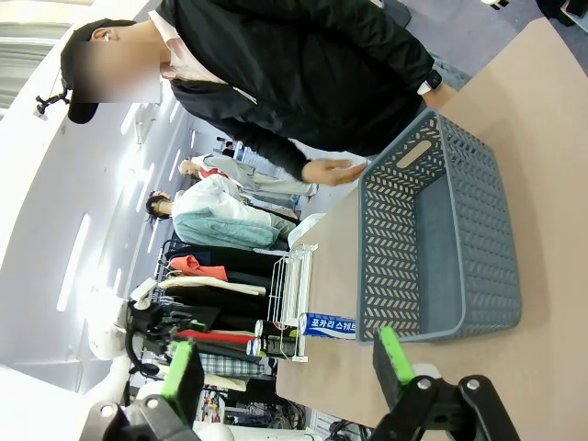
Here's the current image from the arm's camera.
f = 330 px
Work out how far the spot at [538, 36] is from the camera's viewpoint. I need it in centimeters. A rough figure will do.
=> Approximately 36 cm.
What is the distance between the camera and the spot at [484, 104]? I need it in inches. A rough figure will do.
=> Depth: 19 in.
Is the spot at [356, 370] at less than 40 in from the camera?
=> yes
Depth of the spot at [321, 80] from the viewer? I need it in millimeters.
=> Estimated at 603 mm.
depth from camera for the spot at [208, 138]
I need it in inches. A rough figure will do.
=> It's 199 in away.
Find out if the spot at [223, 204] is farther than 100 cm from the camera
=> yes
